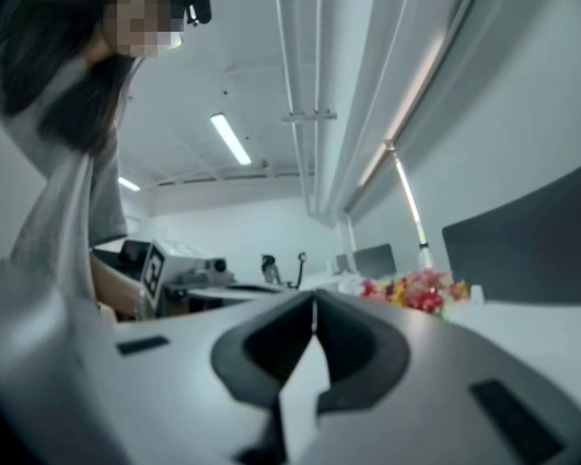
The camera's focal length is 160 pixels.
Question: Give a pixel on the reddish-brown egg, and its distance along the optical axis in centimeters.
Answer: Not in the image.

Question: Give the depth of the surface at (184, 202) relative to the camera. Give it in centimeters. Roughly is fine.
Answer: 414 cm.

